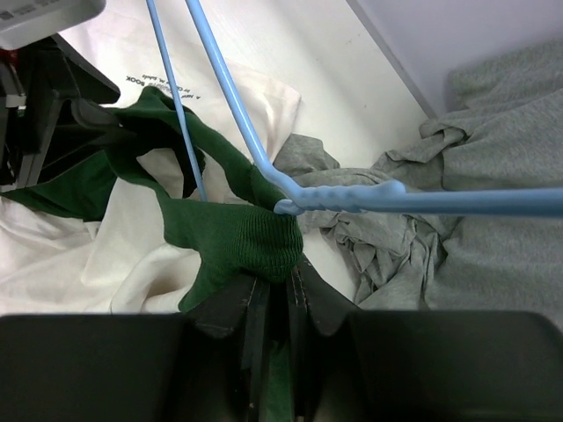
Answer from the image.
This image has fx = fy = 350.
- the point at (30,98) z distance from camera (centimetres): 16
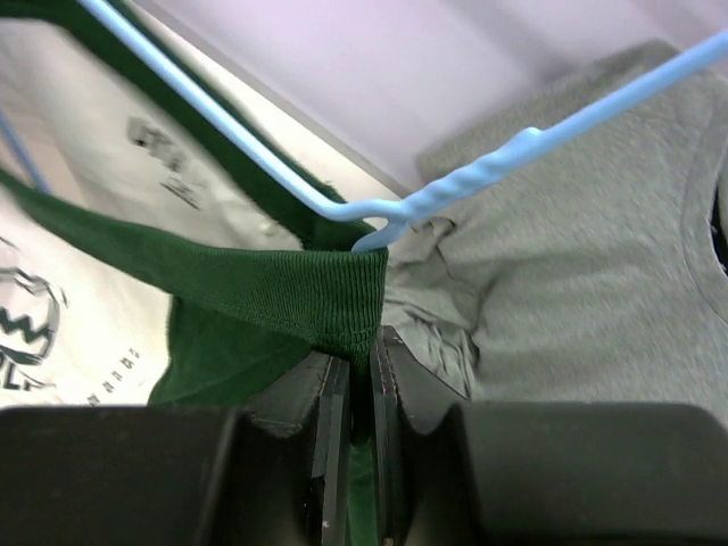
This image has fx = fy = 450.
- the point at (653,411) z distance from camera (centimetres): 3
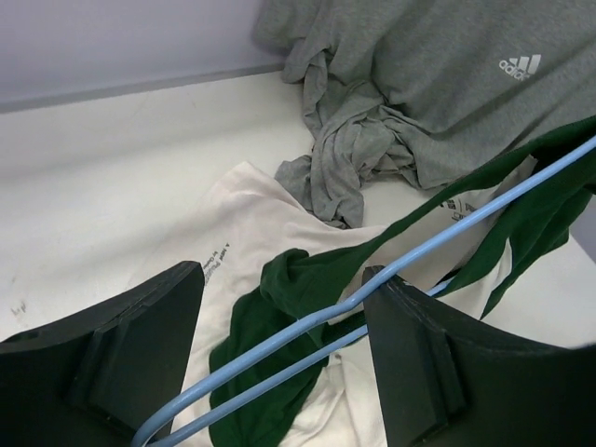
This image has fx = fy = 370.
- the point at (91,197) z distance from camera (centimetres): 47
